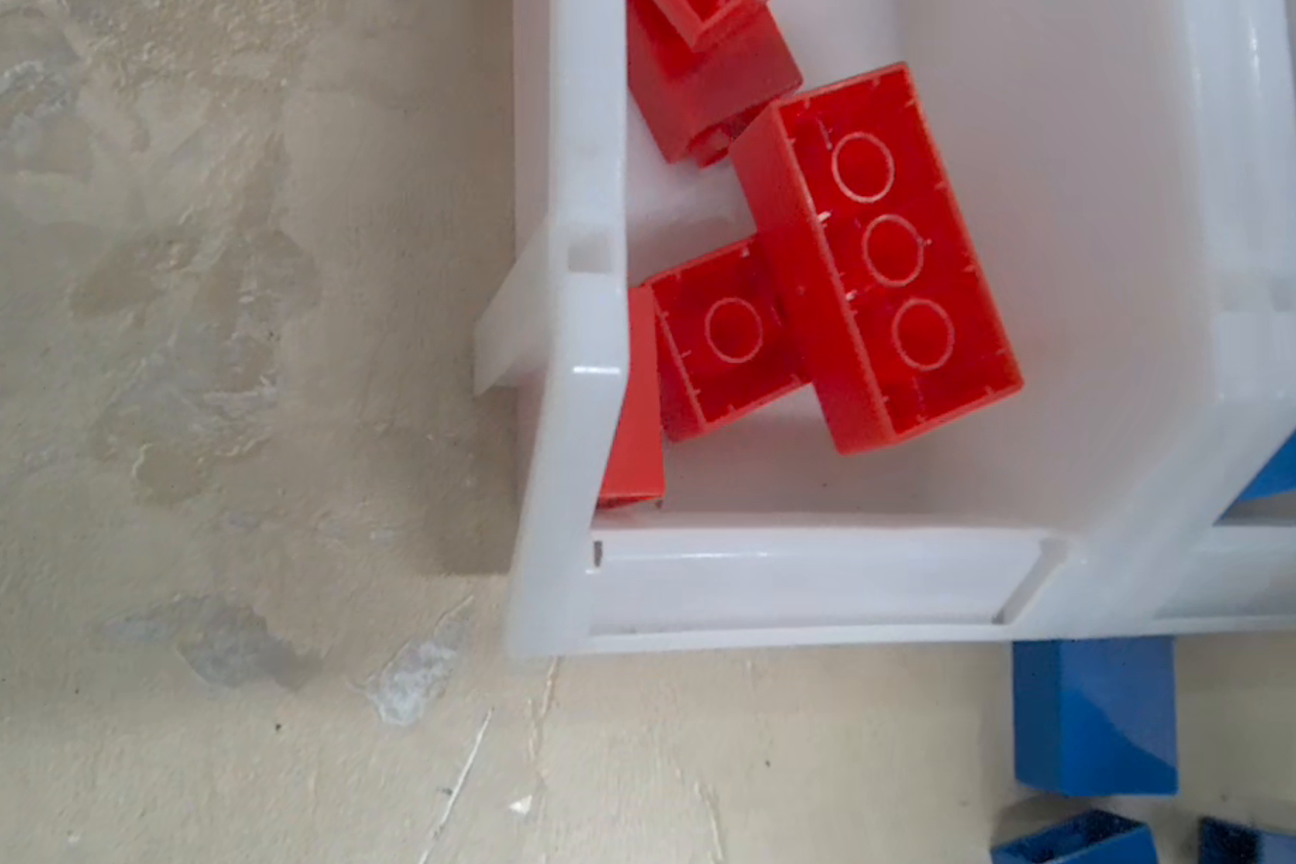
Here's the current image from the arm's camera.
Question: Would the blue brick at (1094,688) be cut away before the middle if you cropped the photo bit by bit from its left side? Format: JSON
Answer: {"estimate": "no"}

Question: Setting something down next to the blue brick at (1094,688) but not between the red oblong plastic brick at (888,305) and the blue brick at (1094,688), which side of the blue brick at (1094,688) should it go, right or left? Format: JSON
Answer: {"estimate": "right"}

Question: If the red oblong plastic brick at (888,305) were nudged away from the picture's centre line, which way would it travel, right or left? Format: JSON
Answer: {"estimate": "right"}

